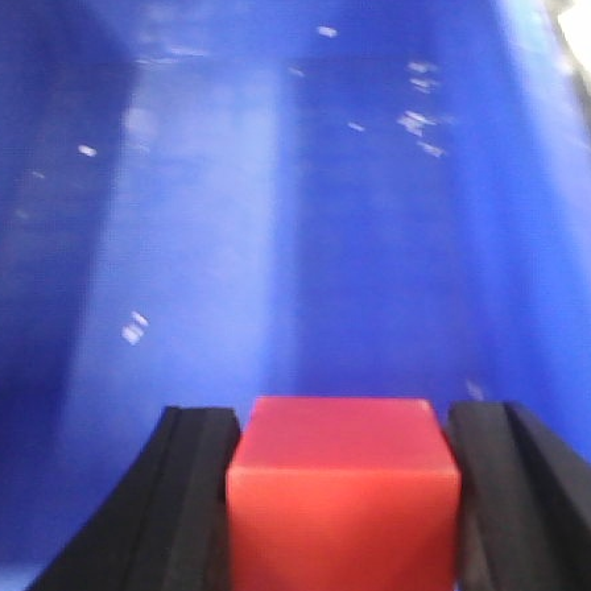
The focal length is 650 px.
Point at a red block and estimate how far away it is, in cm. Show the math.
Position in the image: (343, 505)
Opposite edges: (227, 503), (459, 503)
Apparent size = 459 - 227 = 232 px
Physical size ≈ 3.3 cm
Depth = focal length * physical size / apparent size = 650 * 3.3 / 232 = 9.2 cm
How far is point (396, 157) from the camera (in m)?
0.48
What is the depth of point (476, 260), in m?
0.41
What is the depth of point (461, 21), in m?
0.42
